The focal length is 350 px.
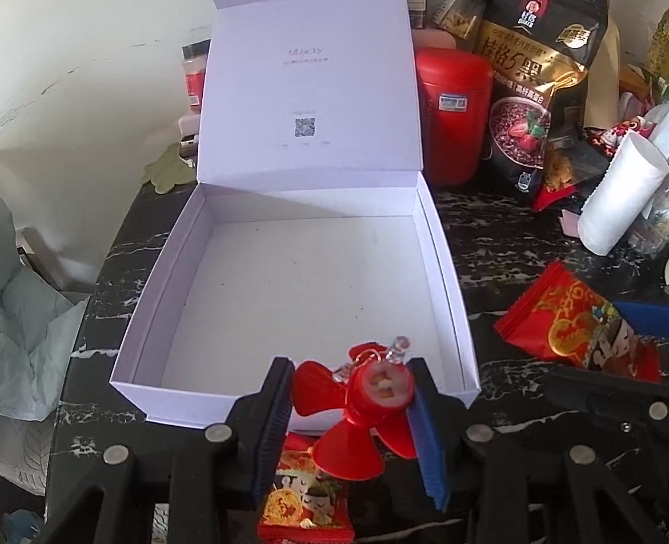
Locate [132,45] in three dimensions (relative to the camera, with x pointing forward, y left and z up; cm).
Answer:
(40.1, 32.5, 35.6)

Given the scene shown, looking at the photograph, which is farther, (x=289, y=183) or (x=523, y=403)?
(x=289, y=183)

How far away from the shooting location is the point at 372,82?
0.31 m

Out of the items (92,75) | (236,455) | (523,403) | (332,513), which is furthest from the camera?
(92,75)

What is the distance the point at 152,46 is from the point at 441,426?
60.2 centimetres

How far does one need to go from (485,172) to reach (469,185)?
0.03 metres

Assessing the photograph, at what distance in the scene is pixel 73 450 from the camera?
0.646 ft

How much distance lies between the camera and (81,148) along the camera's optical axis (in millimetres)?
503

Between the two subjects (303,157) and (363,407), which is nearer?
(363,407)

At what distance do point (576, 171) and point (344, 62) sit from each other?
11.58 inches

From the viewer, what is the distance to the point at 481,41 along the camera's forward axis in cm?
37.0

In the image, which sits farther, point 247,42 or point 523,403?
point 247,42

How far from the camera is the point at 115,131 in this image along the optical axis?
1.637 feet

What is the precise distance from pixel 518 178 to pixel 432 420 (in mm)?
372

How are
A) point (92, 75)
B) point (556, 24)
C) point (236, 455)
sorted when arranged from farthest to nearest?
point (92, 75), point (556, 24), point (236, 455)

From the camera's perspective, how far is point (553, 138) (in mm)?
379

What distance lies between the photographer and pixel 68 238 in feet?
2.09

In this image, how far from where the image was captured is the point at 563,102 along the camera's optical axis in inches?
14.42

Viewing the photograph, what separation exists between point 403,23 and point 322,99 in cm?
13.1

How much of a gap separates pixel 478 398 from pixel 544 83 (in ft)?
1.07

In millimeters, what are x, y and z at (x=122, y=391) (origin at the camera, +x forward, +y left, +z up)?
(187, 137, -76)

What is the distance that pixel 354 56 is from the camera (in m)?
0.31

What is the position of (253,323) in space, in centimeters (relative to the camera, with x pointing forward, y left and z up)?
(27.5, 6.5, -4.1)
